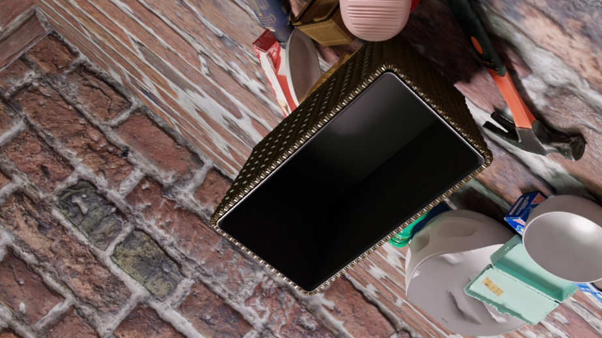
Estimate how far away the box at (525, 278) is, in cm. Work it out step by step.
Edges: (490, 255), (554, 309)
Physical span ≈ 14.3 cm
Span in pixels = √((554 - 490)² + (309 - 255)²) = 84 px
Focal length ≈ 600 px
Distance from the camera = focal length · physical span / span in pixels = 600 · 14.3 / 84 = 102.1 cm
